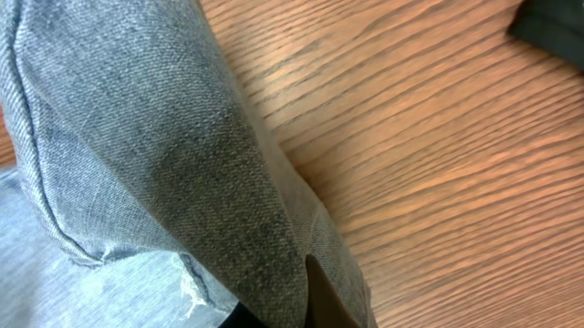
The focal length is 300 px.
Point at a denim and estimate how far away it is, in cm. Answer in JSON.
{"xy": [157, 169], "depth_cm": 9.9}
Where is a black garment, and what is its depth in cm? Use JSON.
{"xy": [548, 23], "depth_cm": 18.0}
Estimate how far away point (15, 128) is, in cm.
17.8
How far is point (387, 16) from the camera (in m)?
0.195
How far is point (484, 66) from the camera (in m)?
0.199
